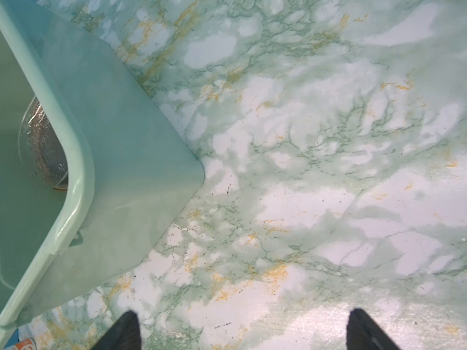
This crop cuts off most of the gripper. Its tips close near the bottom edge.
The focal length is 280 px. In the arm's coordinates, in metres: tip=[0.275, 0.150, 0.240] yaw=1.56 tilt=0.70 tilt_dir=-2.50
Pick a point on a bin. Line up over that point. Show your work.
Bin: at (75, 162)
Going straight down, the gripper lands at: (335, 233)
Error right in the image ≈ -0.150 m
Error up in the image ≈ 0.058 m
Image right, in the arm's axes = (cos(yaw), sin(yaw)) = (cos(1.56), sin(1.56)) = (0.011, 1.000)
Image up, in the arm's axes = (-sin(yaw), cos(yaw)) = (-1.000, 0.011)
Move = error right × image right + error up × image up = -0.150 × (0.011, 1.000) + 0.058 × (-1.000, 0.011) = (-0.060, -0.149) m
New position = tip + move = (0.275, 0.150) + (-0.060, -0.149) = (0.215, 0.001) m
Distance to move = √((-0.060)² + (-0.149)²) = 0.161 m
Lined up to begin with (within 0.02 m)? 0.161 ≥ 0.02, so no
